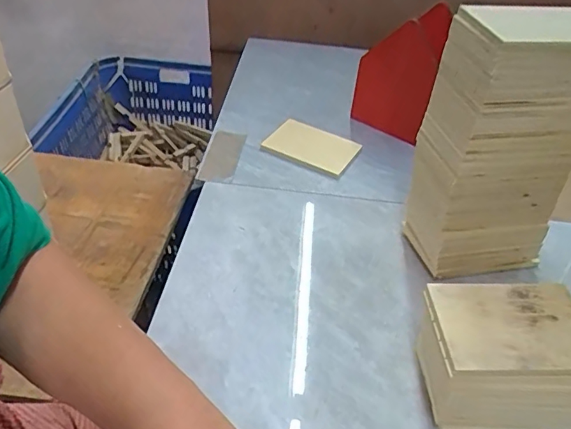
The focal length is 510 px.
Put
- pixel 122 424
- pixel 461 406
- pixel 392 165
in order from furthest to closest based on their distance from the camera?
pixel 392 165, pixel 461 406, pixel 122 424

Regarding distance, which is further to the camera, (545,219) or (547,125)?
(545,219)

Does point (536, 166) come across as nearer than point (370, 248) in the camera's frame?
Yes

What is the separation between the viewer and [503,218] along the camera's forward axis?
0.46 m

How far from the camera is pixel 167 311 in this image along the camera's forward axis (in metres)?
0.43

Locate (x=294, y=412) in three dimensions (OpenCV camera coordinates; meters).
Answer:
(0.007, 0.147, 0.376)

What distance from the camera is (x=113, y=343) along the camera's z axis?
292mm

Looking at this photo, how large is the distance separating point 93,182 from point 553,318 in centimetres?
82.8

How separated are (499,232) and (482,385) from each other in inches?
7.07

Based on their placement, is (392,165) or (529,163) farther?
(392,165)

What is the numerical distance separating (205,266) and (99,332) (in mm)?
182

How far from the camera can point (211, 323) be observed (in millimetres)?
428

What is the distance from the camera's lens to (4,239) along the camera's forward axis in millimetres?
298

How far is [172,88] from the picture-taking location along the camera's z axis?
1628mm

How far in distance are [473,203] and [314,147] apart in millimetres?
231

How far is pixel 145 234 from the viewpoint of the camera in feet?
2.85

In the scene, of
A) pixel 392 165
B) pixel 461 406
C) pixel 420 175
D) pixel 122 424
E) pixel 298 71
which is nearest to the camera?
pixel 122 424

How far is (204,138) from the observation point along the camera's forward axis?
5.401 feet

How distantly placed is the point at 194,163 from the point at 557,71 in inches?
55.13

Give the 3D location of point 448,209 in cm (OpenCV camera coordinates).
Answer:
(14.1, -0.4, 43.6)

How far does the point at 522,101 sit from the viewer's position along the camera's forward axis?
0.38 m

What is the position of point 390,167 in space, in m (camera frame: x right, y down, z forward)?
(0.129, -0.057, 0.620)

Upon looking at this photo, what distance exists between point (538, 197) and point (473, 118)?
12.4cm
